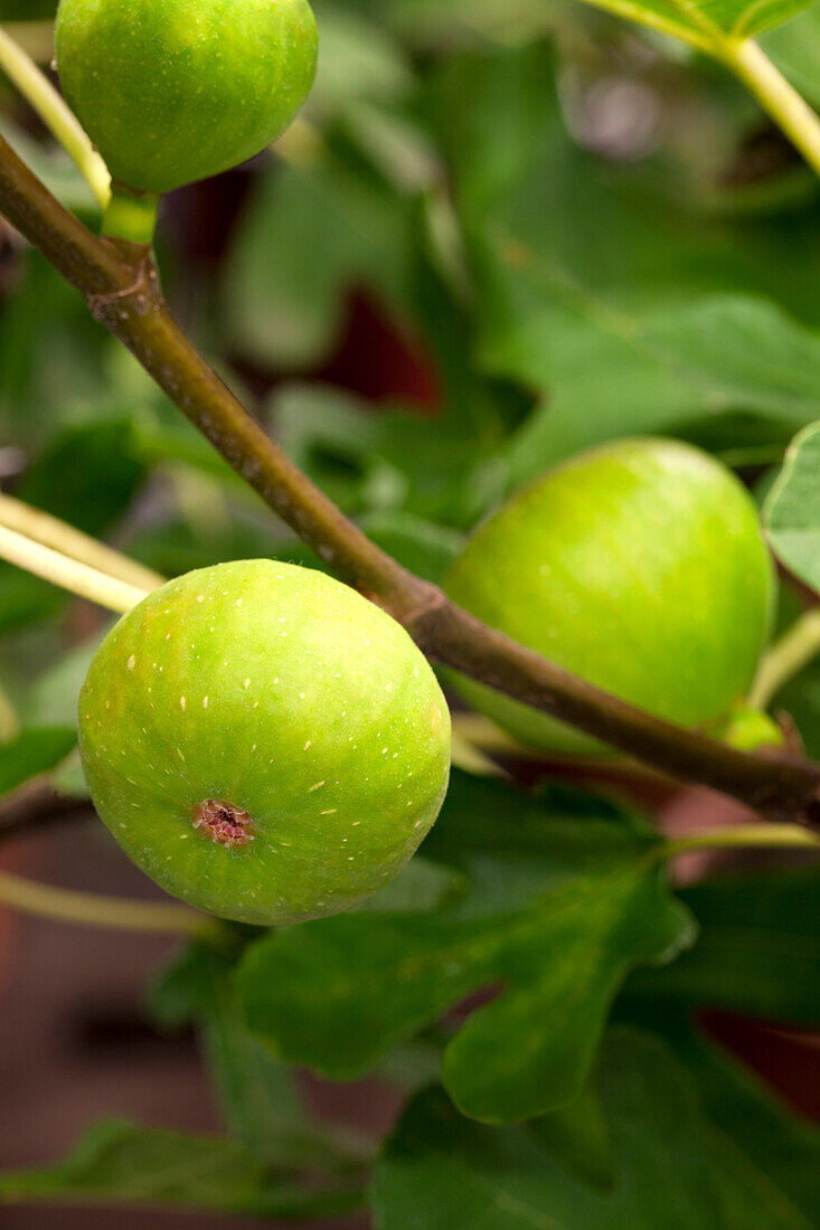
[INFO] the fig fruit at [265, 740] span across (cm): 4.1
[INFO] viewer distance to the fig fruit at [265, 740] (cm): 18.5
